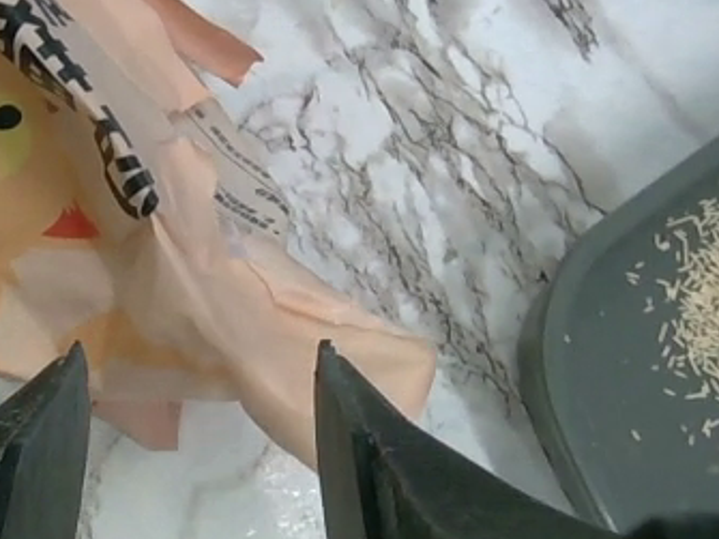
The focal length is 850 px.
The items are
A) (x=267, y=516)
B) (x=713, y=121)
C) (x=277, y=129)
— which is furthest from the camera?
(x=713, y=121)

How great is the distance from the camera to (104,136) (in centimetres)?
17.8

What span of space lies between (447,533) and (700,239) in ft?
1.186

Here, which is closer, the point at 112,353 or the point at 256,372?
the point at 256,372

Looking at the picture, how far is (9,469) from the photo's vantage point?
9.2 cm

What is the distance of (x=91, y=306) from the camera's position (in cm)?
22.5

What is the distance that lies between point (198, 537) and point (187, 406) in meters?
0.051

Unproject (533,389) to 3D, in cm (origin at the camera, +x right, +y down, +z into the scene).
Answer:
(6.9, 4.8, 35.4)

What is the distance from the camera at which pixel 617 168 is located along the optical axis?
40.4 cm

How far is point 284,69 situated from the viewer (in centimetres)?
36.7

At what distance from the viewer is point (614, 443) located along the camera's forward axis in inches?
14.86

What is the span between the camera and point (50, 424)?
0.113 meters

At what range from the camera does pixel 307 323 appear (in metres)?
0.201

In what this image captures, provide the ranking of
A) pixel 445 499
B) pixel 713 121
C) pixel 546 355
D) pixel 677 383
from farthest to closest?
pixel 713 121 → pixel 677 383 → pixel 546 355 → pixel 445 499

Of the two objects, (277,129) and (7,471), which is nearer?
(7,471)

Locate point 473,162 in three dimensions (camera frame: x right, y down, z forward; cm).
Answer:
(4.9, -4.8, 38.5)

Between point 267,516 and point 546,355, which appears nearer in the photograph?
point 546,355

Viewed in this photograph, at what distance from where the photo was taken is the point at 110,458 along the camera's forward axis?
32.2 centimetres

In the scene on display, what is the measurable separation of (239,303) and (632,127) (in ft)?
0.893

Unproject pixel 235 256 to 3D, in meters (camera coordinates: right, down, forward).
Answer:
(-0.030, -0.003, 0.198)

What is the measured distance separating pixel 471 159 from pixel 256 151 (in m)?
0.096

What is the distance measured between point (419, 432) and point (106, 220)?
0.449ft

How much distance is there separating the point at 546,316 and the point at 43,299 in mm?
177
